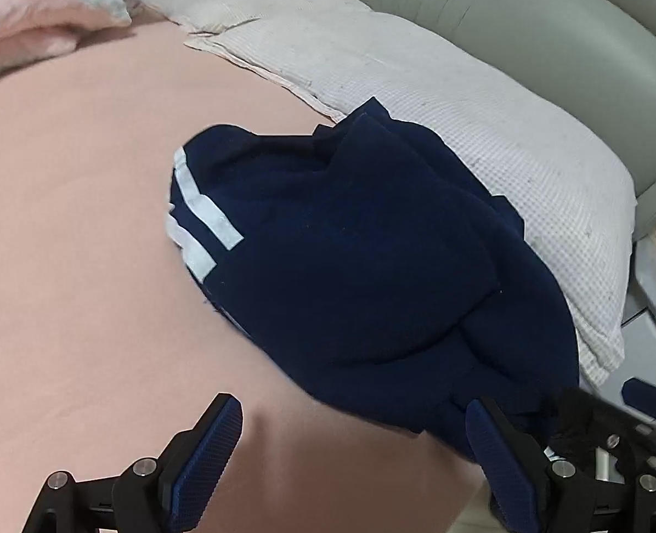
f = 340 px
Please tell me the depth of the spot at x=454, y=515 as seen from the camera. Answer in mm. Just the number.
144
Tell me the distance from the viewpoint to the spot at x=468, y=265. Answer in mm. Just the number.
181
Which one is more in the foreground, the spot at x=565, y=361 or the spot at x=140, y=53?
spot at x=565, y=361
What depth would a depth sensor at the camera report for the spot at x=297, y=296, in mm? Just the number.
166
